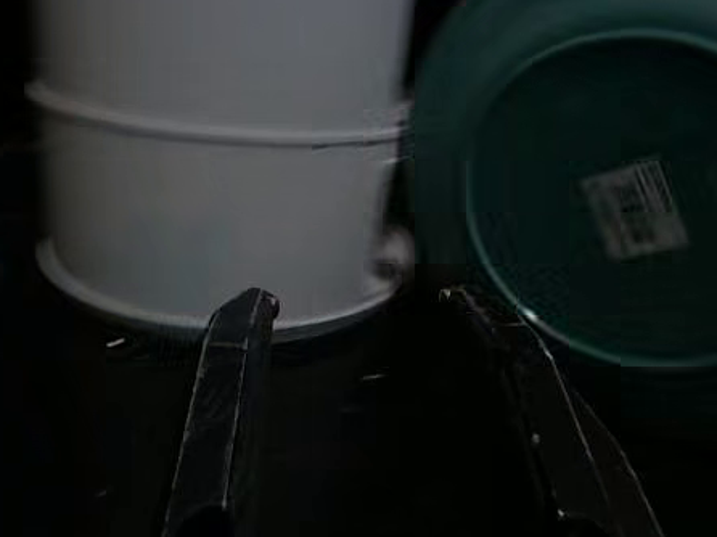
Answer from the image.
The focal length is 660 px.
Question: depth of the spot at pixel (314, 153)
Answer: Its depth is about 29.8 centimeters.

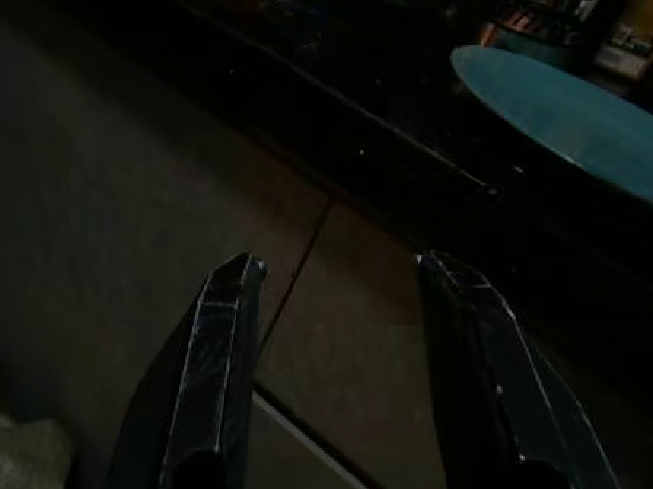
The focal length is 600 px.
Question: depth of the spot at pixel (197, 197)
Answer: Its depth is about 40.4 centimeters.

